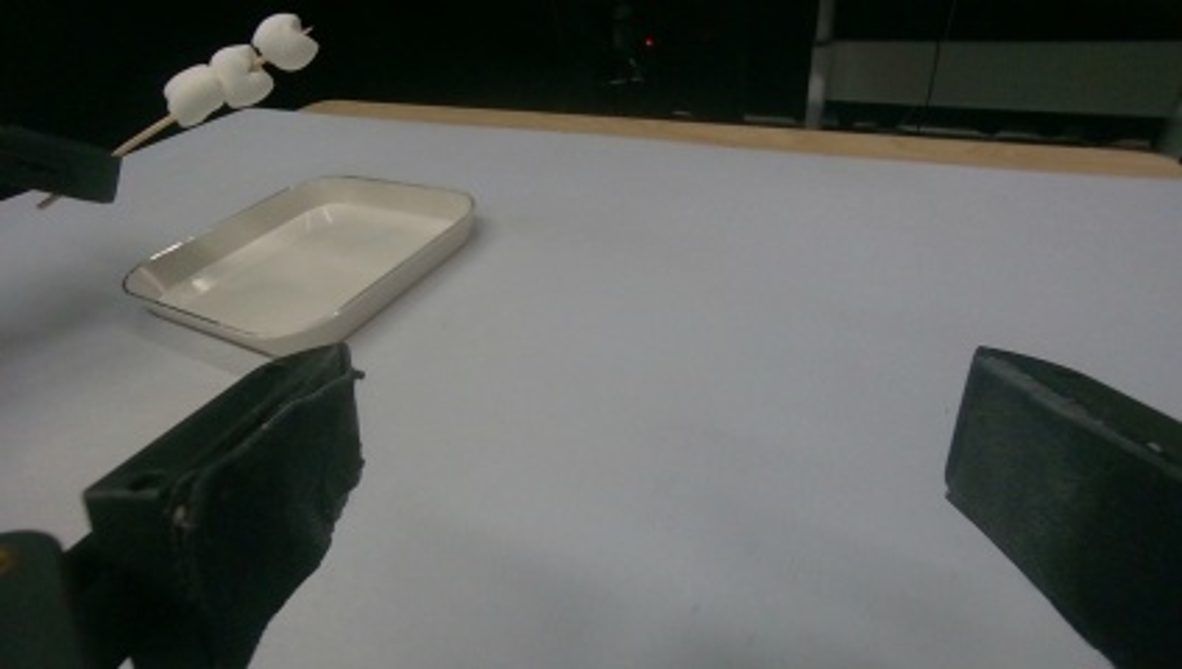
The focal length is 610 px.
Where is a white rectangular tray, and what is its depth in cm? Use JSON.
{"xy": [321, 243], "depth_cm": 36.5}
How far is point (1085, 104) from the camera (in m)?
1.362
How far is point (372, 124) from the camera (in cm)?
56.0
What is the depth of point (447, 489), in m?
0.208
